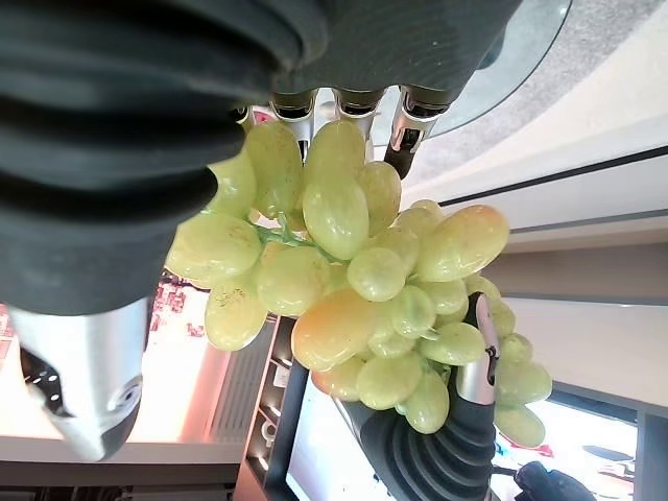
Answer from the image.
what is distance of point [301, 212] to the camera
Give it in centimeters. Close to 11.2 cm.
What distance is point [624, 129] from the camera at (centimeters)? 101.1 cm, roughly.
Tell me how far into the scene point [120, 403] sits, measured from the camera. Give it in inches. I'd estimate 3.4 in.
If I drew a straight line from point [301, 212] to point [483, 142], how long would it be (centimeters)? Best guess: 134.1 cm.
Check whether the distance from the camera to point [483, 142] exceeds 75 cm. yes
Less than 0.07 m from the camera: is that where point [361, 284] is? no
